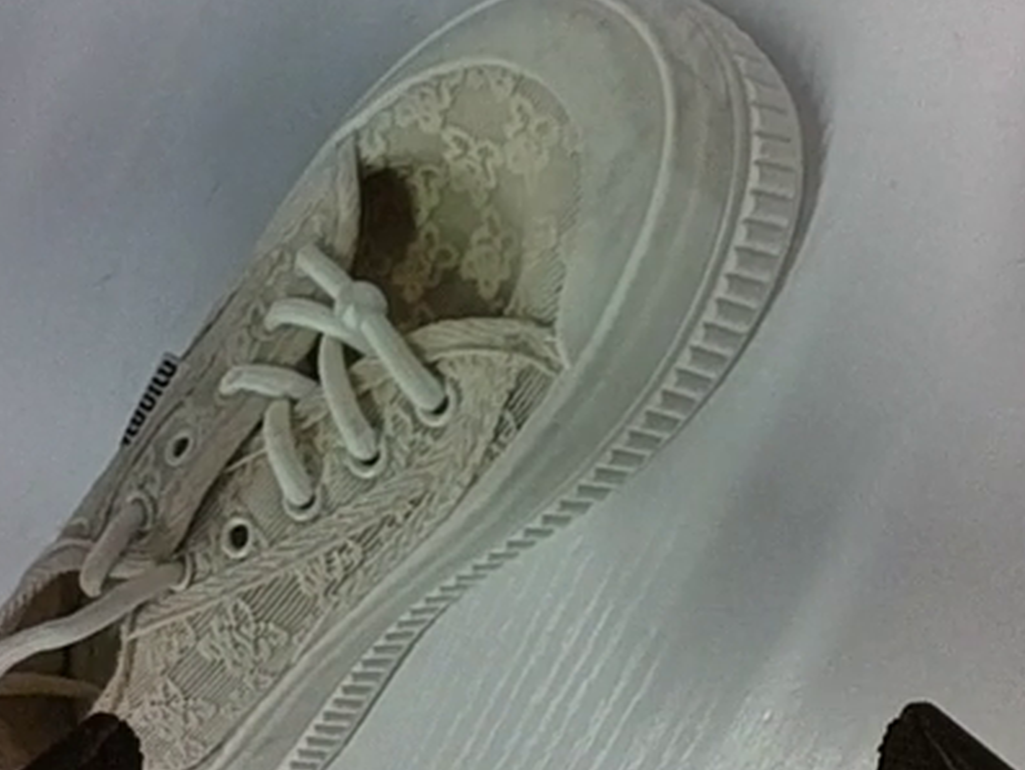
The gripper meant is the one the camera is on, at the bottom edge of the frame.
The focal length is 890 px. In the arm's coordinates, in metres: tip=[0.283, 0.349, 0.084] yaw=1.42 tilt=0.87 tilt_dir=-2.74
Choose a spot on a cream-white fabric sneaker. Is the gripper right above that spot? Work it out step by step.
Cream-white fabric sneaker: at (522, 262)
Spot straight below the gripper: (754, 662)
Offset right in the picture ≈ -0.023 m
Offset up in the picture ≈ 0.074 m
Picture right, in the arm's axes = (cos(yaw), sin(yaw)) = (cos(1.42), sin(1.42)) = (0.150, 0.989)
Picture up, in the arm's axes = (-sin(yaw), cos(yaw)) = (-0.989, 0.150)
Move = offset right · picture right + offset up · picture up = -0.023 · (0.150, 0.989) + 0.074 · (-0.989, 0.150) = (-0.077, -0.012) m
Goal = tip + move = (0.283, 0.349) + (-0.077, -0.012) = (0.206, 0.337) m
Distance to move = √((-0.077)² + (-0.012)²) = 0.078 m
Lined up (within 0.02 m)? 0.078 ≥ 0.02, so no
